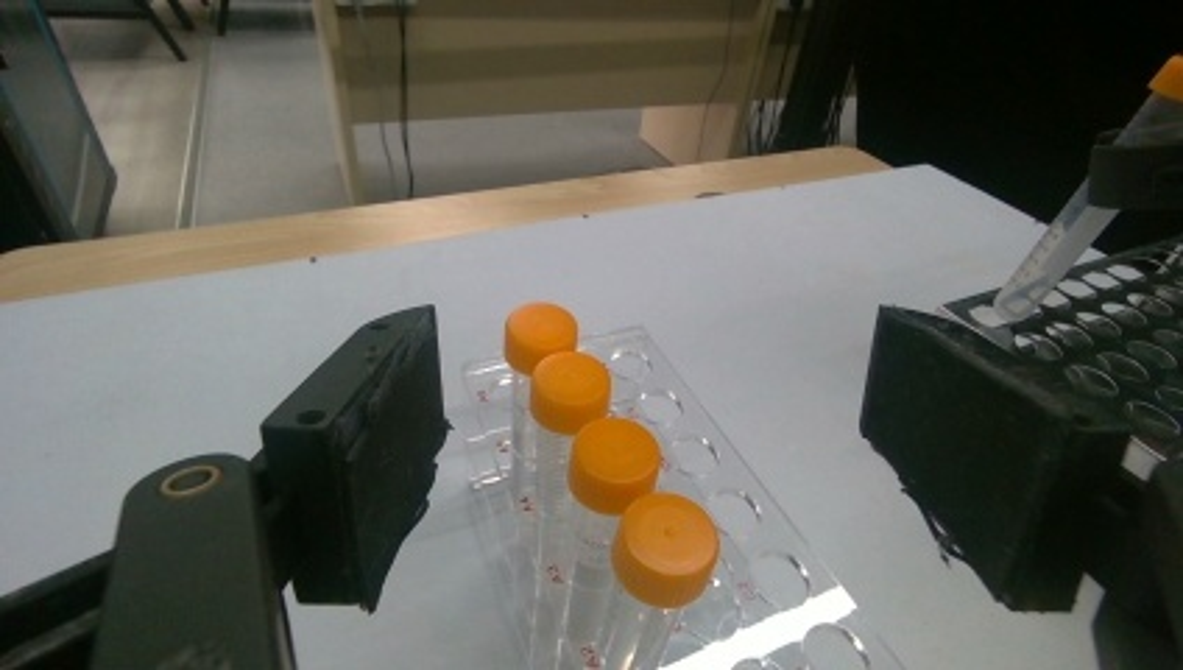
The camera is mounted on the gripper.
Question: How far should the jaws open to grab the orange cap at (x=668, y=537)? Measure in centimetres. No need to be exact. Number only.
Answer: 2

